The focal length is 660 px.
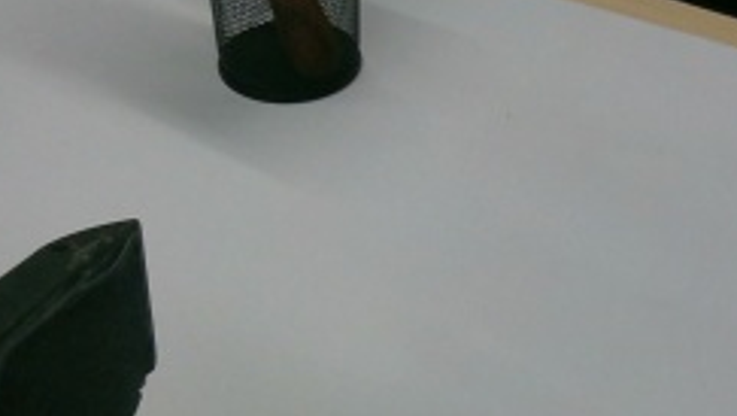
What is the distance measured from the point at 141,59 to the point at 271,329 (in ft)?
0.695

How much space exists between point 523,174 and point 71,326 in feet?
0.901

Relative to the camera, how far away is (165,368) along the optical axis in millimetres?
242

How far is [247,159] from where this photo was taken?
326 mm

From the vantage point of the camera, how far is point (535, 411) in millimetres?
230

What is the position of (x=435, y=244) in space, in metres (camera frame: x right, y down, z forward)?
(0.029, 0.016, 0.286)

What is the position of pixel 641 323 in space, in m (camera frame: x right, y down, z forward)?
(0.109, 0.046, 0.257)

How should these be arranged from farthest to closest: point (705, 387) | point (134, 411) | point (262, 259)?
point (262, 259), point (705, 387), point (134, 411)

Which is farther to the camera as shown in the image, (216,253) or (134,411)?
(216,253)

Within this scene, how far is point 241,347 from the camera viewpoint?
24.9 cm

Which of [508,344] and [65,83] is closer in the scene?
[508,344]

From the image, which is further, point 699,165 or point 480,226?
point 699,165

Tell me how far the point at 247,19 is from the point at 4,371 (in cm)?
29.1

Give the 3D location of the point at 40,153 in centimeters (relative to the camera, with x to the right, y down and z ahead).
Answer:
(-15.9, -2.7, 32.8)

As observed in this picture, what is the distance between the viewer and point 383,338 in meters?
0.252

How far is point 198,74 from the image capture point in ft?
1.243

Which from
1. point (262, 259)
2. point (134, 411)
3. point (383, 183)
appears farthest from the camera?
point (383, 183)

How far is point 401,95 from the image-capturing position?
1.202 ft

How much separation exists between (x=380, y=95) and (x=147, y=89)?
0.128 m

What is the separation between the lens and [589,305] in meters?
0.263

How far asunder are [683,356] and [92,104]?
0.310m

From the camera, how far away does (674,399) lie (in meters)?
0.233

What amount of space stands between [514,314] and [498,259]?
29 millimetres
